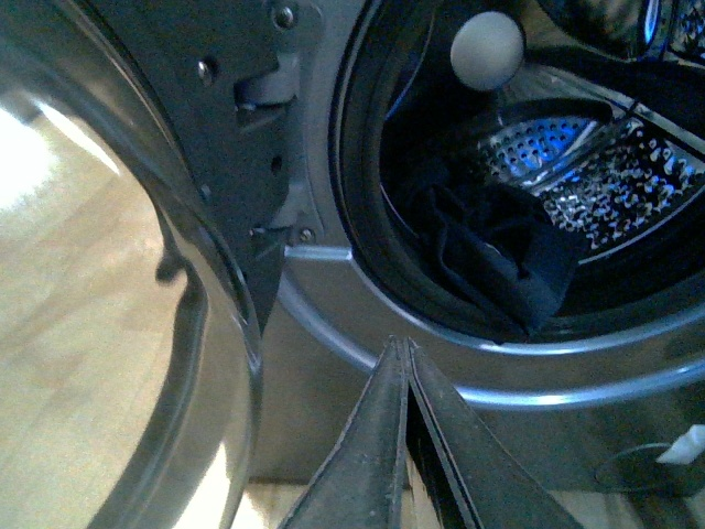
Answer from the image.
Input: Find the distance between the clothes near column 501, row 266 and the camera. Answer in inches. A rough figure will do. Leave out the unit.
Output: 15
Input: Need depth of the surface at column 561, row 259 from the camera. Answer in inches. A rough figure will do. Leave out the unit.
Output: 16
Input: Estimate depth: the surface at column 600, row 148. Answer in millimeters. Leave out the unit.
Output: 726
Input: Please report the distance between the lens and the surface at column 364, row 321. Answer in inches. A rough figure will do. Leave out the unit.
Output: 15
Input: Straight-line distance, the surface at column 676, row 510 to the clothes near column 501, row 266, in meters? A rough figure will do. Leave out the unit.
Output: 0.47
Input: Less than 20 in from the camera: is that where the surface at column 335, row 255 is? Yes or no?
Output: Yes.
